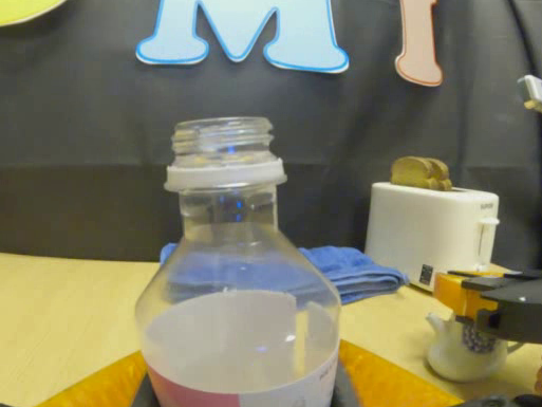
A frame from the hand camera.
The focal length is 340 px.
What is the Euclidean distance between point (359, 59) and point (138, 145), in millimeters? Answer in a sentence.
The estimated distance from point (138, 145) to point (359, 59) is 362 millimeters.
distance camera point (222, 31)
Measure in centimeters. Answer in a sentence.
The camera is separated from point (222, 31) by 40.9 centimeters.
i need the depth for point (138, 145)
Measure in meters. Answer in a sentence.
The range from the camera to point (138, 145) is 0.420 meters.
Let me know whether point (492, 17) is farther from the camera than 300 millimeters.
Yes.
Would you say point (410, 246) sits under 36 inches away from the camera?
Yes.
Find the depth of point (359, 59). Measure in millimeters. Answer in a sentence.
Looking through the camera, point (359, 59) is about 470 millimeters away.
